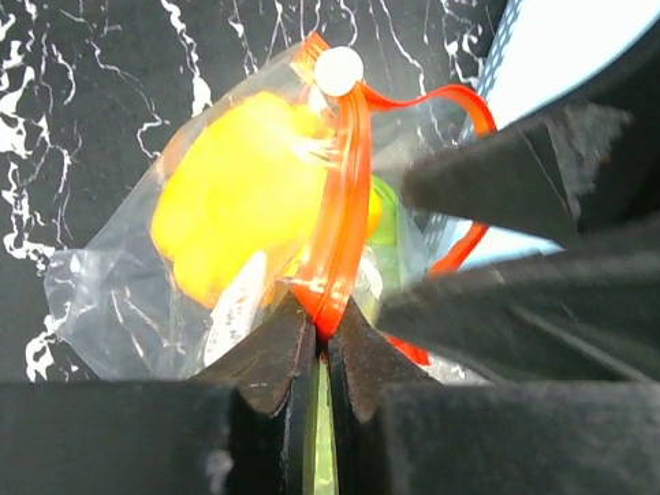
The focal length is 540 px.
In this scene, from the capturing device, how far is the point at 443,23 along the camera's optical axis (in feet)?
1.19

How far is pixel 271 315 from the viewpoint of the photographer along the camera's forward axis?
0.11 m

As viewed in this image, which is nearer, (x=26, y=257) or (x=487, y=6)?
(x=26, y=257)

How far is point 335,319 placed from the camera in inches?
4.28

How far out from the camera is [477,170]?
0.603ft

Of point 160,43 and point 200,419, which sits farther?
point 160,43

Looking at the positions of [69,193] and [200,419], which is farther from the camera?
[69,193]

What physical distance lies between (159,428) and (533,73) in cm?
38.7

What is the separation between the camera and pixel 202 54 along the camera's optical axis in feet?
1.14

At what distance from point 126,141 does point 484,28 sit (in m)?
0.26

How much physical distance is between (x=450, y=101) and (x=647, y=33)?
0.20 meters

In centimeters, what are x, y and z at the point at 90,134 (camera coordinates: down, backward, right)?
(-7.3, -34.0, -15.4)

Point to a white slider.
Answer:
(339, 69)

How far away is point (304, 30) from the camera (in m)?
0.35

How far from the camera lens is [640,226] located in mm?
115

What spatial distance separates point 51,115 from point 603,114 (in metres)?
0.32

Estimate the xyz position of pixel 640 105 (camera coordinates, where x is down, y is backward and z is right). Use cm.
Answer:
(-4.4, -16.3, 9.6)

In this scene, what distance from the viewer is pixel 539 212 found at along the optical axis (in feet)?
0.62
